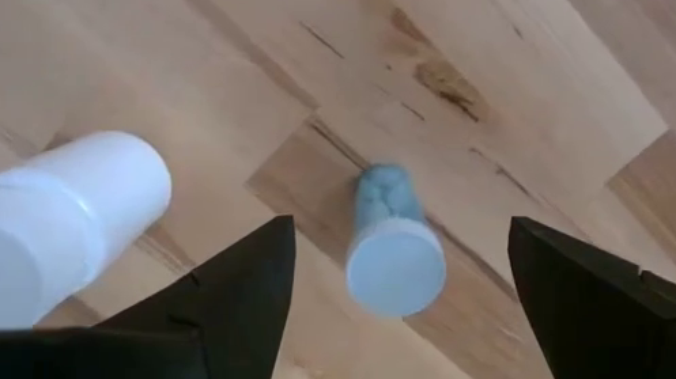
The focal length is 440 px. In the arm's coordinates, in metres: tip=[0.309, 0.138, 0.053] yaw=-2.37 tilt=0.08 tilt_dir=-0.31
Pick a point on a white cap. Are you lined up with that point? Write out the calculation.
White cap: at (392, 250)
Where the gripper would land: (406, 226)
Gap right in the image ≈ -0.003 m
Gap up in the image ≈ -0.006 m
Image right, in the arm's axes = (cos(yaw), sin(yaw)) = (cos(-2.37), sin(-2.37)) = (-0.717, -0.697)
Image up, in the arm's axes = (-sin(yaw), cos(yaw)) = (0.697, -0.717)
Move = gap right * image right + gap up * image up = -0.003 * (-0.717, -0.697) + (-0.006) * (0.697, -0.717) = (-0.002, 0.006) m
Target = tip + move = (0.309, 0.138) + (-0.002, 0.006) = (0.307, 0.144) m
Length of the move = sqrt((-0.002)^2 + 0.006^2) = 0.006 m
Lined up (within 0.02 m)? 0.006 < 0.02, so yes
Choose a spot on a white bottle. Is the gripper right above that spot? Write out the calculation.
White bottle: at (40, 231)
Where the gripper would land: (406, 226)
Gap right in the image ≈ -0.090 m
Gap up in the image ≈ 0.001 m
Image right, in the arm's axes = (cos(yaw), sin(yaw)) = (cos(-2.37), sin(-2.37)) = (-0.717, -0.697)
Image up, in the arm's axes = (-sin(yaw), cos(yaw)) = (0.697, -0.717)
Move = gap right * image right + gap up * image up = -0.090 * (-0.717, -0.697) + 0.001 * (0.697, -0.717) = (0.065, 0.062) m
Target = tip + move = (0.309, 0.138) + (0.065, 0.062) = (0.374, 0.200) m
Length of the move = sqrt(0.065^2 + 0.062^2) = 0.090 m
Lined up (within 0.02 m)? 0.090 >= 0.02, so no
